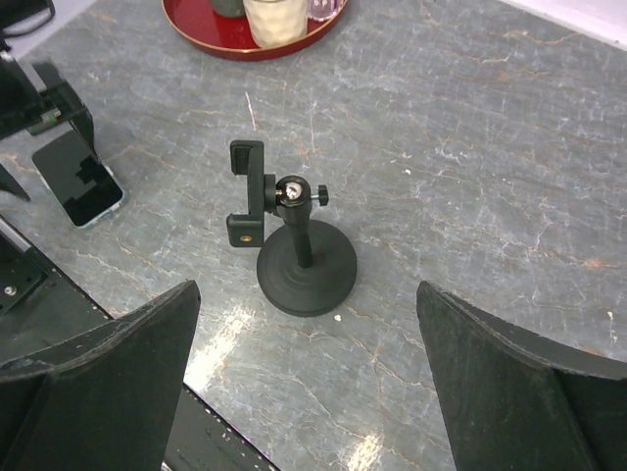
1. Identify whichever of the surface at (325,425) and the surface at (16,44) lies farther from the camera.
the surface at (16,44)
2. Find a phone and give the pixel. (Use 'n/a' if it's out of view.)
(79,181)
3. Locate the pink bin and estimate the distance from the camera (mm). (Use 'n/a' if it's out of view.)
n/a
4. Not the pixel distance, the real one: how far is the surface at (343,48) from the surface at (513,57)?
~246 millimetres
